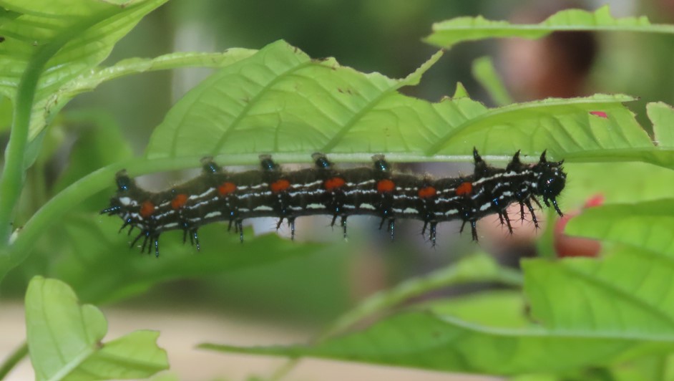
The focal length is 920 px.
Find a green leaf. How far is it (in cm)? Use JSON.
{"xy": [378, 117], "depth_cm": 8.1}
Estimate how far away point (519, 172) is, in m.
0.101
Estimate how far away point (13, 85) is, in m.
0.075
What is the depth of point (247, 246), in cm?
10.3
